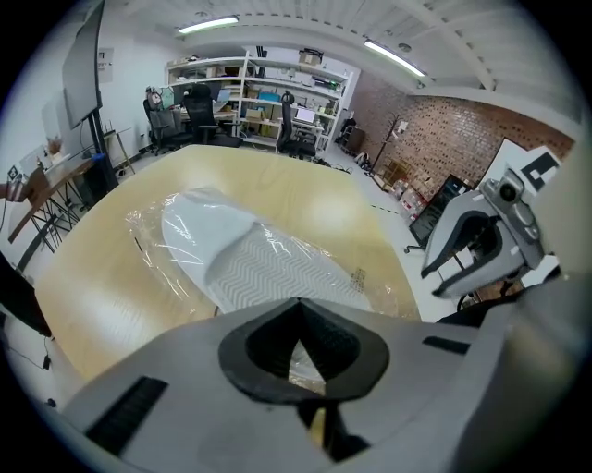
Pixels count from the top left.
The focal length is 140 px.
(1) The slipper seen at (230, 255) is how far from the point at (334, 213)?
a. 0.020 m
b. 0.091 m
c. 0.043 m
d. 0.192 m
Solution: d. 0.192 m
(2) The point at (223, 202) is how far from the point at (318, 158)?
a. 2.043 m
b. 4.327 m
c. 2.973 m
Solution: c. 2.973 m
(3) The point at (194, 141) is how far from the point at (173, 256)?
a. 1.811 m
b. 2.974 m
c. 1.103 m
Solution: a. 1.811 m
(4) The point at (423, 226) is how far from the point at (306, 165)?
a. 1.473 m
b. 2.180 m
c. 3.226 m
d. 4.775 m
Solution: b. 2.180 m
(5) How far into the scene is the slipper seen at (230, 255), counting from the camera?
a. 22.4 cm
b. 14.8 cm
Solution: b. 14.8 cm
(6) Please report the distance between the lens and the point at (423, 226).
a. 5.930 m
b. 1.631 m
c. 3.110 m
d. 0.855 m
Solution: b. 1.631 m
